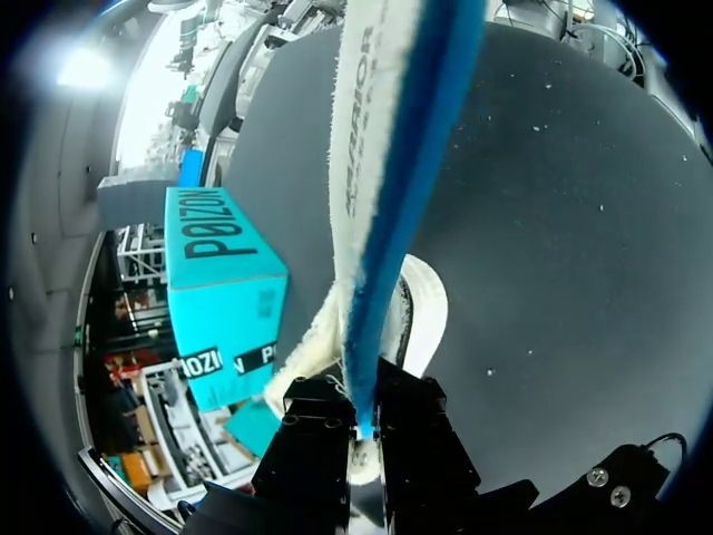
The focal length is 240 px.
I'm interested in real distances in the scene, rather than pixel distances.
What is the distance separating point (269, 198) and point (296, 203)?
84 millimetres

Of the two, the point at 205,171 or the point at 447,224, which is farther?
the point at 205,171

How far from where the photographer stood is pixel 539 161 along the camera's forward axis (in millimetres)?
104

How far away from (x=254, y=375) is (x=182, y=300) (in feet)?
0.703

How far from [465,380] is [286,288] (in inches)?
9.47

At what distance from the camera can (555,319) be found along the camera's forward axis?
109 millimetres

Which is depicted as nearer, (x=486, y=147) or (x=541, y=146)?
(x=541, y=146)

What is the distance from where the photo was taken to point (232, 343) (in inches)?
10.89

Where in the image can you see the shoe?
(426, 313)

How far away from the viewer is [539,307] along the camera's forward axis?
0.117 meters

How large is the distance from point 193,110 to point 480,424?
4603 mm

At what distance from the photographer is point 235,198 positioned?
430 mm

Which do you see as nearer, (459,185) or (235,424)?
(459,185)

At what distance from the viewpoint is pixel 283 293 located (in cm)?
30.1

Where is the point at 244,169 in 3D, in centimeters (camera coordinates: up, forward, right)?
(20.9, 39.5, -23.9)

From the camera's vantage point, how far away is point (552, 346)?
0.111m

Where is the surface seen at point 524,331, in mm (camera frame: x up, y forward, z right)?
(-37, 124, 104)

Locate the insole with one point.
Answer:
[384, 167]

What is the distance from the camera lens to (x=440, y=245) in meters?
0.161
